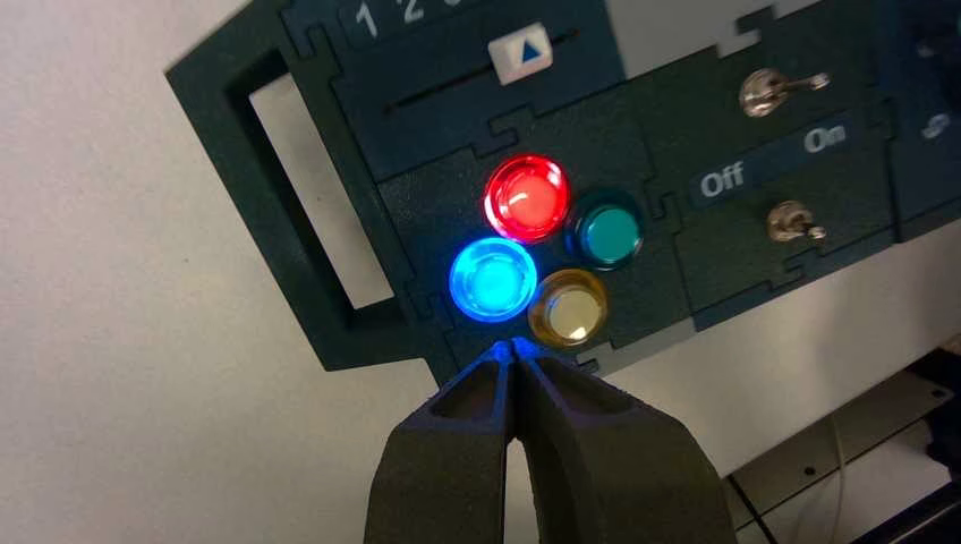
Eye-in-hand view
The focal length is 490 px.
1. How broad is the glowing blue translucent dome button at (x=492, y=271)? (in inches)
1.3
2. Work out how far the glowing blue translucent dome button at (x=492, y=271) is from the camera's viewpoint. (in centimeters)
18.0
